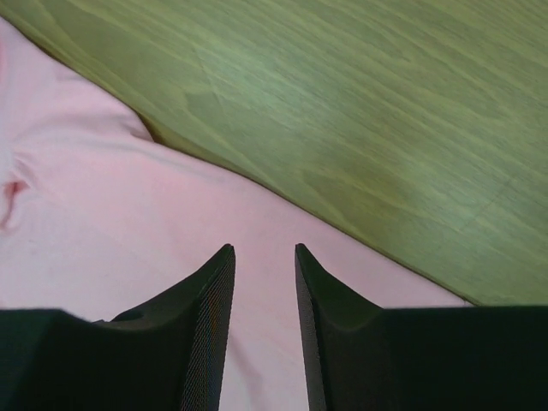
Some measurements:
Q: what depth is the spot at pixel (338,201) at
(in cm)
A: 23 cm.
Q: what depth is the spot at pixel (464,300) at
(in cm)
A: 22 cm.
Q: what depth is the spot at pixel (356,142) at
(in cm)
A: 22 cm.
